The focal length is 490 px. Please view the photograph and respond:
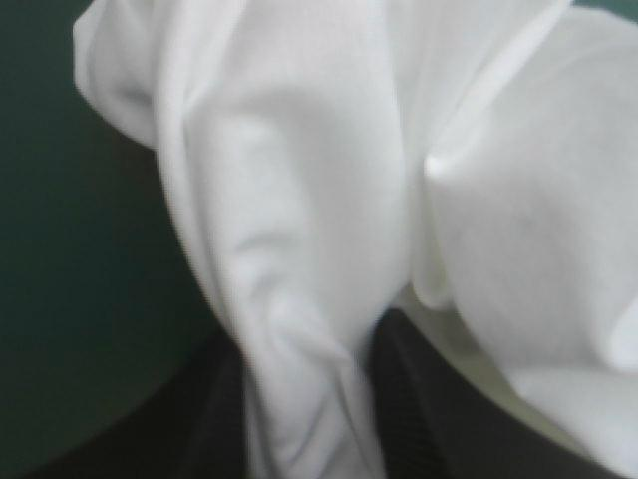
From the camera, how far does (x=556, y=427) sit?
5.03 inches

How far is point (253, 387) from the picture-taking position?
10.5cm

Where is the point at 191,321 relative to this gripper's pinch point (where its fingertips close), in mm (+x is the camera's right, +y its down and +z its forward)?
(-39, 1, 30)

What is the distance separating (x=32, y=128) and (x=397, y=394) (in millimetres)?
144

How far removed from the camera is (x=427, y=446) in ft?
0.27

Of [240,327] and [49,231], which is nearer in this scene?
[240,327]

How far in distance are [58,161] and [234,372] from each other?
10.6 centimetres

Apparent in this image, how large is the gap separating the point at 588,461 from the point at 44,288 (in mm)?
152

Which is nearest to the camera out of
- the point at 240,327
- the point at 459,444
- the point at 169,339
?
the point at 459,444

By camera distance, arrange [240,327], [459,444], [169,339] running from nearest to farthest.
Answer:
[459,444]
[240,327]
[169,339]

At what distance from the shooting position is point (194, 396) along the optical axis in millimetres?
80

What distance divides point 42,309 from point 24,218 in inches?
1.20

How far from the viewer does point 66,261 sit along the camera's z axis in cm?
15.7

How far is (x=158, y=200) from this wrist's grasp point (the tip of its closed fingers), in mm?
73

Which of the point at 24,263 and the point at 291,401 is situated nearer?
the point at 291,401

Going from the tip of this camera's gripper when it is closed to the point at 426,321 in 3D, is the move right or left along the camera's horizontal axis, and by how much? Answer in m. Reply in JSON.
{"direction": "right", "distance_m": 0.028}

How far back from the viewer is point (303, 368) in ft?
0.35

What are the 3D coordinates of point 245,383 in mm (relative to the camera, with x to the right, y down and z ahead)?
(-15, 37, 109)

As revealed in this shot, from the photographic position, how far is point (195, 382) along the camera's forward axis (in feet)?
0.28

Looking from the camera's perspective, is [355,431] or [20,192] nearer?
[355,431]

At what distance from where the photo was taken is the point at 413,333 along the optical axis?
0.10m

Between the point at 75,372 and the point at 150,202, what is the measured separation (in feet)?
0.18

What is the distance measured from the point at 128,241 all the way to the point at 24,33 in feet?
0.28

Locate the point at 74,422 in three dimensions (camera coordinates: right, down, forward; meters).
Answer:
(-0.071, 0.062, 0.148)

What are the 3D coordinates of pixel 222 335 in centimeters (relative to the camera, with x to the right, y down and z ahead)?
(-1.9, 2.5, 10.1)

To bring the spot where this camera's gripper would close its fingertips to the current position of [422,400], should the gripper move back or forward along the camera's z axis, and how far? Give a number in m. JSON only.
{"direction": "back", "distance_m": 0.036}

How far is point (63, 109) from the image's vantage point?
0.542 ft
